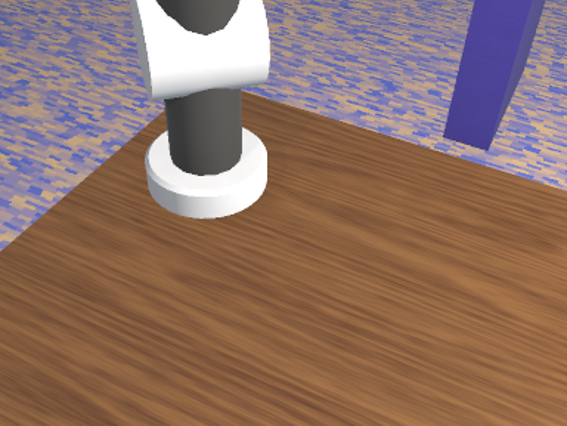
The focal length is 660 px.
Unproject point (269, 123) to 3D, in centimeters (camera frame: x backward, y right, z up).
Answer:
(-73.5, -1.6, 10.0)

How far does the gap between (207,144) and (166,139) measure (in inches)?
3.12

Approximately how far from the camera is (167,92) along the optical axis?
534 mm

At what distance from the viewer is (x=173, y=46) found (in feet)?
1.66

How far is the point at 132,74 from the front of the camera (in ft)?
6.76

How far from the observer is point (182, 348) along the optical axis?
0.51 meters

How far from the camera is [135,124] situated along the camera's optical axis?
186.6cm

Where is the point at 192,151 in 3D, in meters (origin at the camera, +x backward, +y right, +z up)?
(-0.593, -0.082, 0.055)

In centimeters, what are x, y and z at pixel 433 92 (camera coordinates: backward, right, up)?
(-203.8, 46.5, 37.5)

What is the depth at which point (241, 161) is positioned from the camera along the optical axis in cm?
62.7

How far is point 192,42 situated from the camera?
0.51 m

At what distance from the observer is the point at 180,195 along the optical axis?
59.9 centimetres

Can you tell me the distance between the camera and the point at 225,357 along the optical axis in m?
0.51

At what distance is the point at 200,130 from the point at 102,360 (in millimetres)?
206

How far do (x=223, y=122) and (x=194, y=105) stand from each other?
0.107 ft
